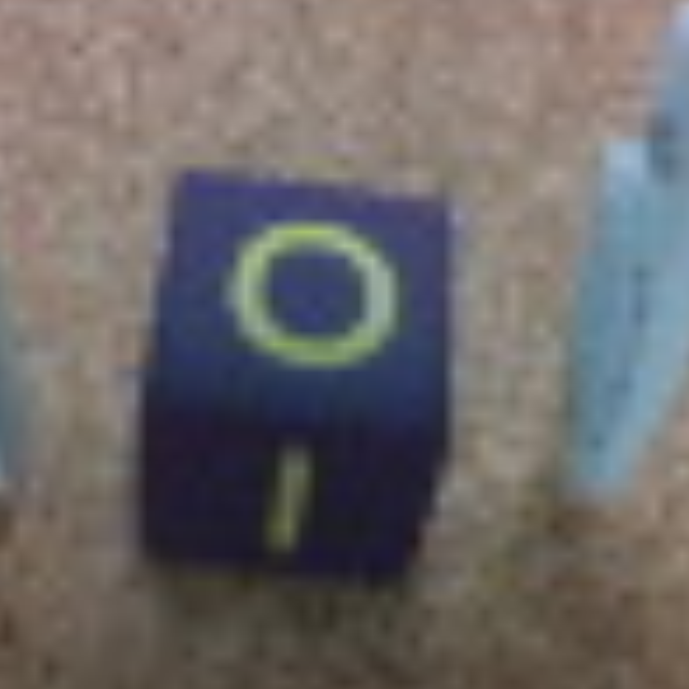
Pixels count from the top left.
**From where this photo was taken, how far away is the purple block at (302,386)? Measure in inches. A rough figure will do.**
6 in.

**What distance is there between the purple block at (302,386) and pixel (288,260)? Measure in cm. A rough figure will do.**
2 cm.

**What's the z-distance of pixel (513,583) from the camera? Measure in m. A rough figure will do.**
0.19 m.

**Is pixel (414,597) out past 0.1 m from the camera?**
Yes.

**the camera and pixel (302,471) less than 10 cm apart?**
No.

